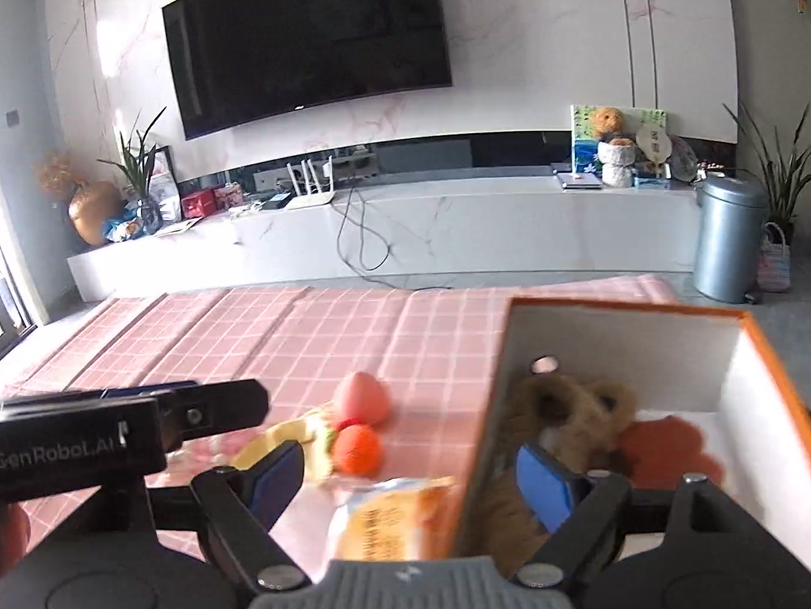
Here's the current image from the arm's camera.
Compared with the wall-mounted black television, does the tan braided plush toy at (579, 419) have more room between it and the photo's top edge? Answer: yes
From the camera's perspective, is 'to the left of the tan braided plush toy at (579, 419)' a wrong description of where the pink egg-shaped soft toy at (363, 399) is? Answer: no
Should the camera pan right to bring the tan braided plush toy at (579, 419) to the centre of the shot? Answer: yes
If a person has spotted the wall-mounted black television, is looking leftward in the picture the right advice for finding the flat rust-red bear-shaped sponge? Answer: no
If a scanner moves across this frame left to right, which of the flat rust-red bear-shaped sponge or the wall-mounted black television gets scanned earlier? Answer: the wall-mounted black television
